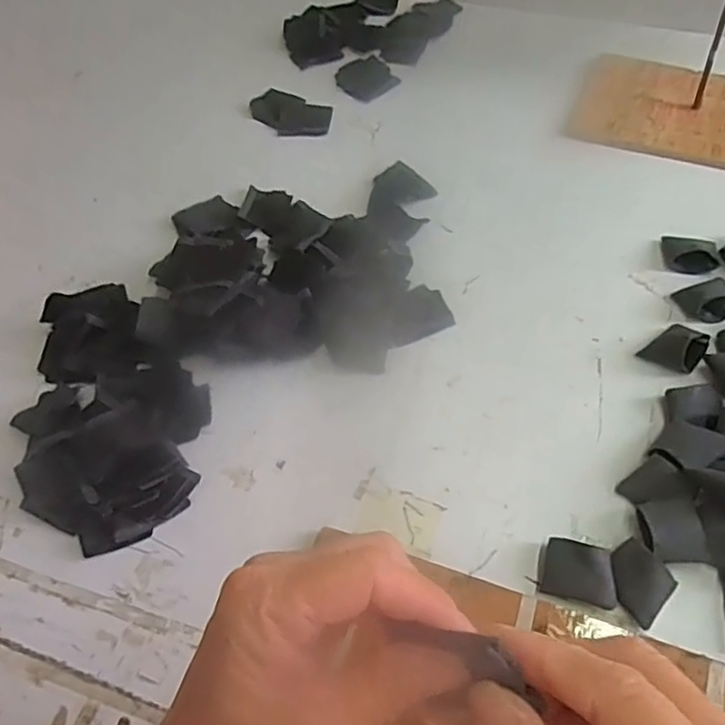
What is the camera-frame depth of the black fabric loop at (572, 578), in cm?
41.2
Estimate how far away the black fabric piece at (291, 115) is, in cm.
69.4
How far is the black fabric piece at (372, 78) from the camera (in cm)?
73.1
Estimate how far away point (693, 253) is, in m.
0.540
